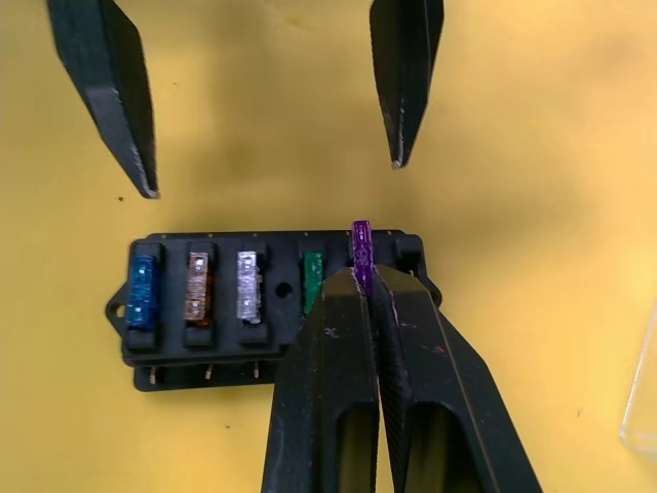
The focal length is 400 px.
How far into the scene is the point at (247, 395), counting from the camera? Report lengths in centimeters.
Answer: about 13.2 centimeters
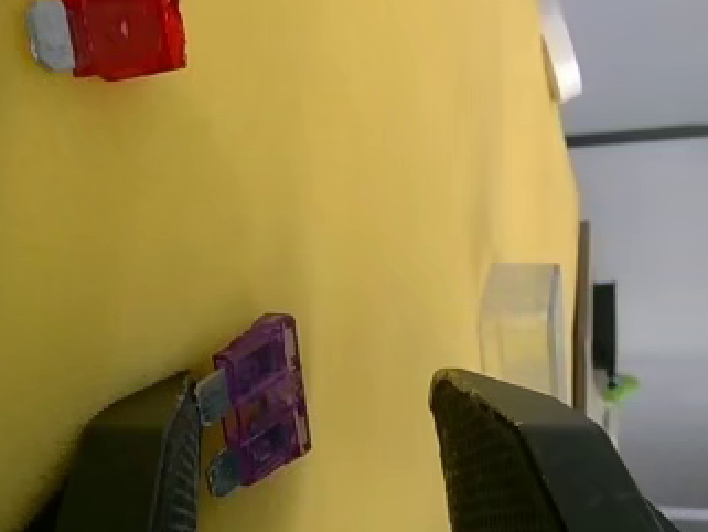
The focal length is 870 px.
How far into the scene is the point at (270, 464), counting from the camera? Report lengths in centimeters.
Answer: about 9.9 centimeters
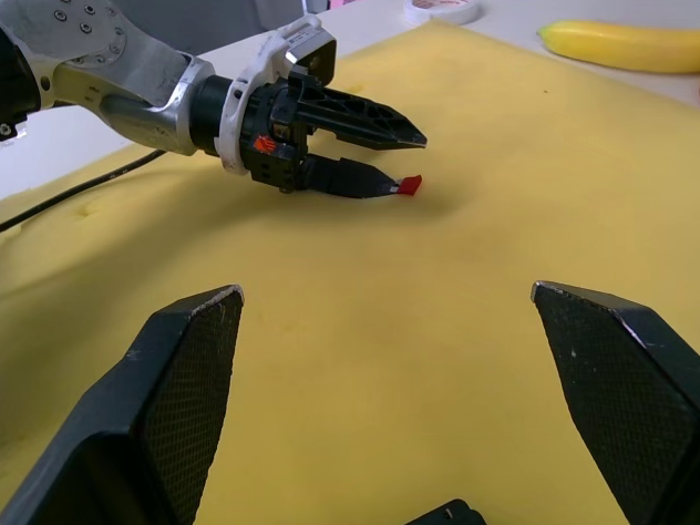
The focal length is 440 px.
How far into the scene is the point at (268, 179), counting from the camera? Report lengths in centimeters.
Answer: about 29.0 centimeters
